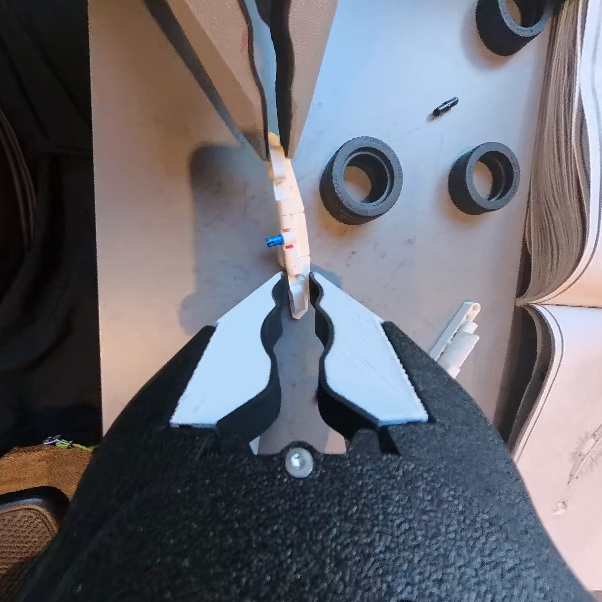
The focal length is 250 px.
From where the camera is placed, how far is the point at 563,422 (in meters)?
0.196

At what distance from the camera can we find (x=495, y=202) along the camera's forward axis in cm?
16.3

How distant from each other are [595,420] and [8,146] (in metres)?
0.492

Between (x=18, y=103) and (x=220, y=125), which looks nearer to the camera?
(x=220, y=125)

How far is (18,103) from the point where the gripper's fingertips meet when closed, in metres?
0.258

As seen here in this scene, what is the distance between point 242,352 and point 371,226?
0.122 meters

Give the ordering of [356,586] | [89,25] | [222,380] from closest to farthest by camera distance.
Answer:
1. [356,586]
2. [222,380]
3. [89,25]

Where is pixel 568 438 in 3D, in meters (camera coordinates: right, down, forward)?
(0.216, 0.111, 0.204)

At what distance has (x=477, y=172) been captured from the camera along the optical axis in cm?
17.4

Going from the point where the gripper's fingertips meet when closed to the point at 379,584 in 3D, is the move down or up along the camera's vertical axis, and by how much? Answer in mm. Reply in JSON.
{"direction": "down", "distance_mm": 56}

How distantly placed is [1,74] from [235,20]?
24.4cm

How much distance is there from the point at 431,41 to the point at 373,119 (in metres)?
0.063

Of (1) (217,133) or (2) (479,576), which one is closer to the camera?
(2) (479,576)

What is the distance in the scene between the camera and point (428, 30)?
158mm

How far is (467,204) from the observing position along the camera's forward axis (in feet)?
0.546

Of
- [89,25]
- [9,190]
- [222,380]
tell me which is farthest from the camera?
[9,190]

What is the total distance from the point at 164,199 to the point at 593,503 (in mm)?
418

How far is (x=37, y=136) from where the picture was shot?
19.8 centimetres

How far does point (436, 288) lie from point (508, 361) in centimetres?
8.8

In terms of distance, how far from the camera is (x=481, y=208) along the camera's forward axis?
16.4cm

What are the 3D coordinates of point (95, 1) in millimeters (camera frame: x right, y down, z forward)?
(-100, -146, 123)

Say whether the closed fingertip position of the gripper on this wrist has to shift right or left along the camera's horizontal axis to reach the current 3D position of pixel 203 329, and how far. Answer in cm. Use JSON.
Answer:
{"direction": "left", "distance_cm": 3.6}

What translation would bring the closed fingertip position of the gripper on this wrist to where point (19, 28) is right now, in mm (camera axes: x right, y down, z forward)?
(-215, -195, 40)

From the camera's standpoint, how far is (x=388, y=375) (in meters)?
0.076

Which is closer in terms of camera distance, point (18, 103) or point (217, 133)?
point (217, 133)

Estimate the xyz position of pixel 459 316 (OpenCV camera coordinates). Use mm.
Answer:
(112, 11, 178)

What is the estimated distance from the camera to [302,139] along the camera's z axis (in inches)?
5.88
